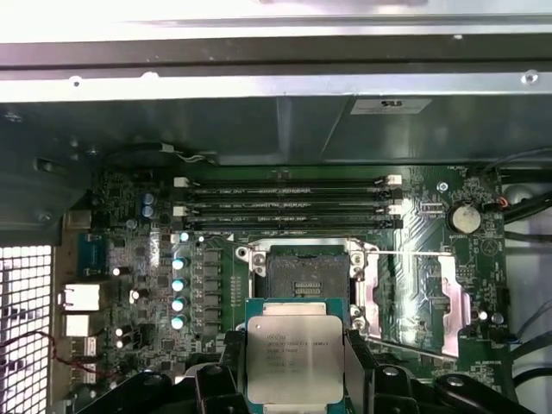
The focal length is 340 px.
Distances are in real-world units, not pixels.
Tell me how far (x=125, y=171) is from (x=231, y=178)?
3.14 inches

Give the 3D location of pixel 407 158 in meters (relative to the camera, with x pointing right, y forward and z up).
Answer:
(0.092, 0.236, 0.036)

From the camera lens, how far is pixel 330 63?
0.104 meters

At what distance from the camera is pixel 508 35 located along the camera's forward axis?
102 mm

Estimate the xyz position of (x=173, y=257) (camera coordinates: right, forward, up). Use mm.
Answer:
(-73, 249, -34)

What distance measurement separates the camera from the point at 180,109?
0.146 metres

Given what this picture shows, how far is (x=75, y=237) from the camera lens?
236 millimetres

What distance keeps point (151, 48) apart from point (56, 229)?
0.165 meters

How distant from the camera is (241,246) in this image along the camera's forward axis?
0.815ft

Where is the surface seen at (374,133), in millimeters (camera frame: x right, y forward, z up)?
(53, 179, 40)

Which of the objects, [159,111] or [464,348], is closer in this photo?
[159,111]

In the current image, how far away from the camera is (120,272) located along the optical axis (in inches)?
9.39

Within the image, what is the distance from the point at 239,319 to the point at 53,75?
7.45 inches

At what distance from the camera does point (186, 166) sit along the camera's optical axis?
0.825 ft

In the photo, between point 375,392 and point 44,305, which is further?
point 44,305

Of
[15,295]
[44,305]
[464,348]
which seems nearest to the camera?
[15,295]

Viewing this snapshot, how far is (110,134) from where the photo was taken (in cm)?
17.5

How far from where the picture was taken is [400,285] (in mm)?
244

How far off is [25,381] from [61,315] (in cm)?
4.0

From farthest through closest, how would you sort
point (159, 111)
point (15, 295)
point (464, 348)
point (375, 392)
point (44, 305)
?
point (464, 348) → point (44, 305) → point (15, 295) → point (159, 111) → point (375, 392)

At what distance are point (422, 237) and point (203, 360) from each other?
0.179 metres

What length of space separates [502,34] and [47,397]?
287mm

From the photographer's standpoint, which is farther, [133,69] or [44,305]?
[44,305]
